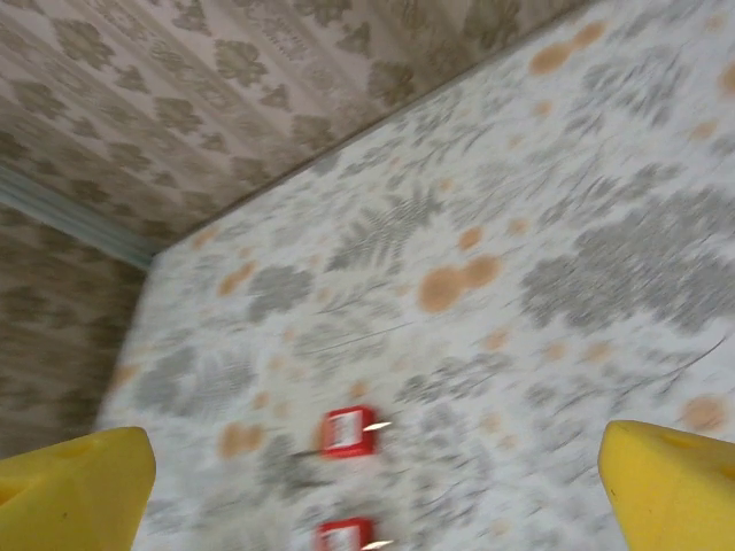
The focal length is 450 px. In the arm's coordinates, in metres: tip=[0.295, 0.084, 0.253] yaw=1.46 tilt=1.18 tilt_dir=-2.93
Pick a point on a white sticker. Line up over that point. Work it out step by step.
White sticker: at (346, 427)
Spot straight below the gripper: (640, 538)
Offset right in the picture ≈ -0.194 m
Offset up in the picture ≈ 0.096 m
Picture right, in the arm's axes = (cos(yaw), sin(yaw)) = (cos(1.46), sin(1.46)) = (0.111, 0.994)
Picture up, in the arm's axes = (-sin(yaw), cos(yaw)) = (-0.994, 0.111)
Move = offset right · picture right + offset up · picture up = -0.194 · (0.111, 0.994) + 0.096 · (-0.994, 0.111) = (-0.117, -0.182) m
Target = tip + move = (0.295, 0.084) + (-0.117, -0.182) = (0.178, -0.098) m
Length of the move = √((-0.117)² + (-0.182)²) = 0.216 m
Lined up to begin with (within 0.02 m)? 0.216 ≥ 0.02, so no
